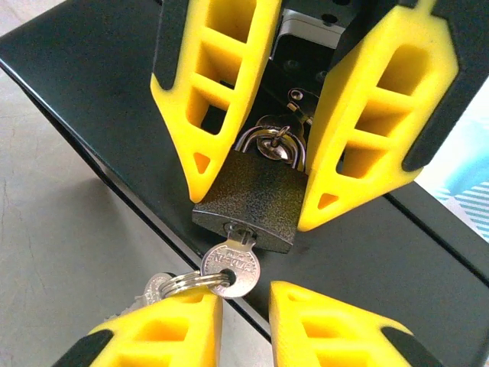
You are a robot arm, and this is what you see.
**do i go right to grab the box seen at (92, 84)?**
no

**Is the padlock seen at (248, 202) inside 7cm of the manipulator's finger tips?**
yes

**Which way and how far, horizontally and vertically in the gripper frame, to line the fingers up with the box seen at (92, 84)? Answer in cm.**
left 6.2cm / up 5.6cm

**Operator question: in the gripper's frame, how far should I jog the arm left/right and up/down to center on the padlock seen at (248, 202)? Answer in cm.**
right 0.1cm / up 2.8cm

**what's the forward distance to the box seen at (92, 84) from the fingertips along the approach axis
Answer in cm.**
about 5.7cm

